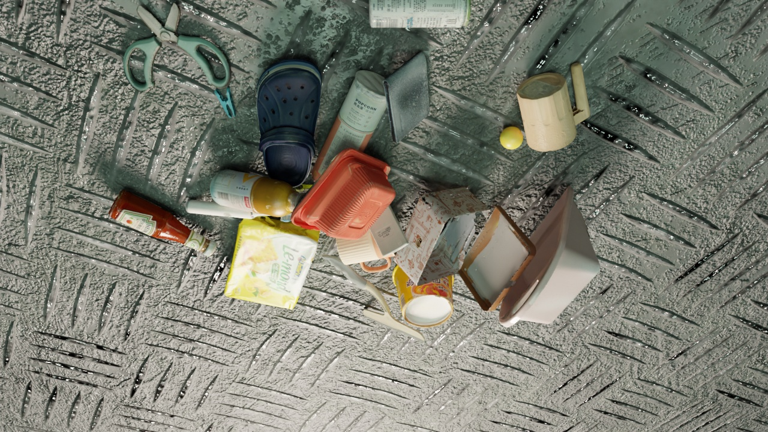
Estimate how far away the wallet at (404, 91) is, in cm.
89.5
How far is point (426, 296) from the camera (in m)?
1.139
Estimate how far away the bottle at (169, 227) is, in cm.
107.7
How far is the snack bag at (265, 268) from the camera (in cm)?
114.1
